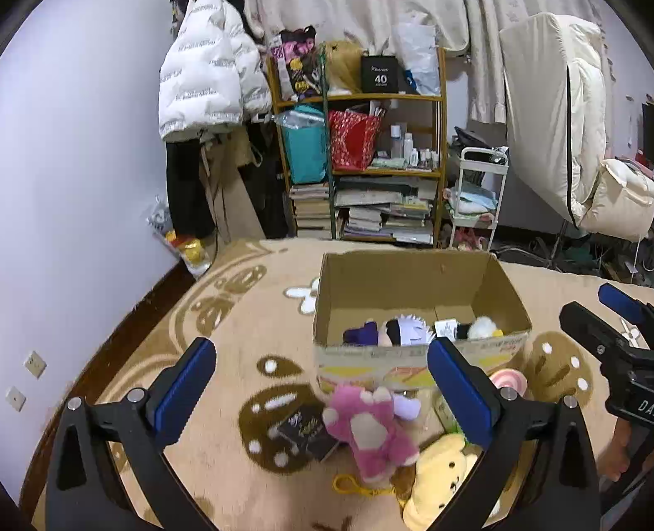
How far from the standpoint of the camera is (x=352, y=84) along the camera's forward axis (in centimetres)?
84.7

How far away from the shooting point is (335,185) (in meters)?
1.13

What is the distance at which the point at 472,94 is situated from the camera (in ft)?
2.79

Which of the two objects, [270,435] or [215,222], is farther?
[215,222]

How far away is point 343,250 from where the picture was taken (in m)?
0.57

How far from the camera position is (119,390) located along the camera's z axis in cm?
28.6

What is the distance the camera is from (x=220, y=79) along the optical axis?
2.018 ft

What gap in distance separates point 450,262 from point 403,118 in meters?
1.03

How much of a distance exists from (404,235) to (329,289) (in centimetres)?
86.8

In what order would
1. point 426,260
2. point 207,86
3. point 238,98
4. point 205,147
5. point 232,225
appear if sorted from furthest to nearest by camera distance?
1. point 232,225
2. point 205,147
3. point 238,98
4. point 207,86
5. point 426,260

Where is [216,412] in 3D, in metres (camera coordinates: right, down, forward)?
(-0.141, 0.189, 0.270)

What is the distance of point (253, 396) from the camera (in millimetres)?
288

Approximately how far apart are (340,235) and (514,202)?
1009 mm

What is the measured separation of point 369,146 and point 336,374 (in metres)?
0.94

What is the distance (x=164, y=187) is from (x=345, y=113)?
897mm

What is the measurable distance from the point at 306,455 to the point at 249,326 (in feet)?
0.71

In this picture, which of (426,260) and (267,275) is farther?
(267,275)

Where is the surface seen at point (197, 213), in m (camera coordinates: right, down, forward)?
(-0.548, -0.224, 0.979)

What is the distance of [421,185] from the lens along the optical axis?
3.467ft

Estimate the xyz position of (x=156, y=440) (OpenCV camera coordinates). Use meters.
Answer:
(-0.047, 0.049, 0.047)

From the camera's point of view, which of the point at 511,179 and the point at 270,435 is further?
the point at 511,179

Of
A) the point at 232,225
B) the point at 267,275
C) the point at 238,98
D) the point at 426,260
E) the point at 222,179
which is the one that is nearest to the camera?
the point at 426,260

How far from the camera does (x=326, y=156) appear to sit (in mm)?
964
